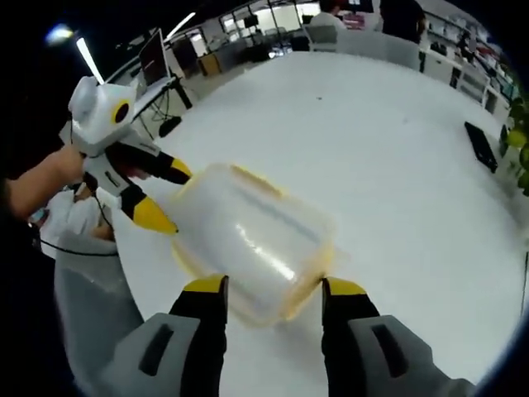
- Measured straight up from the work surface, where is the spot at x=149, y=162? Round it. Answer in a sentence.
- It's 12 cm up.
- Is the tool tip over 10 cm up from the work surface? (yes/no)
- No.
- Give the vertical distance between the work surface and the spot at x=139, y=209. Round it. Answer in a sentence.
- It's 12 cm up.
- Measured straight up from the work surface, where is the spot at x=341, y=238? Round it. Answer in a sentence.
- It's 0 cm up.
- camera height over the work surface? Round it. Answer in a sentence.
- It's 20 cm up.
